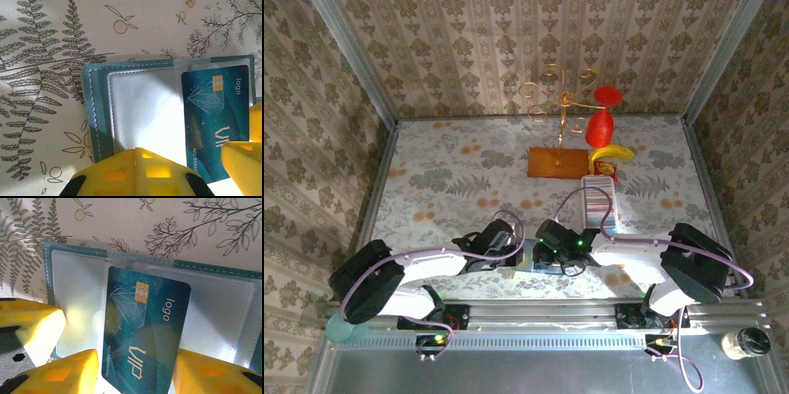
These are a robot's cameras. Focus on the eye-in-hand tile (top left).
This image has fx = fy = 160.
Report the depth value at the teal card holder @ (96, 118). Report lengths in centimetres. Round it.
Roughly 9 centimetres

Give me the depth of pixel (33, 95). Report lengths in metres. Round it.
Roughly 0.07 metres

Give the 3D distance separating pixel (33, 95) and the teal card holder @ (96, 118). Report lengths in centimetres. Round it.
Roughly 3 centimetres

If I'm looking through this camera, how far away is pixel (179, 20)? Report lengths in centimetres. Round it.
Roughly 11 centimetres

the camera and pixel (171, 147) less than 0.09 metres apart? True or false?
False

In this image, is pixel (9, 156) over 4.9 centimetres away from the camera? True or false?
True

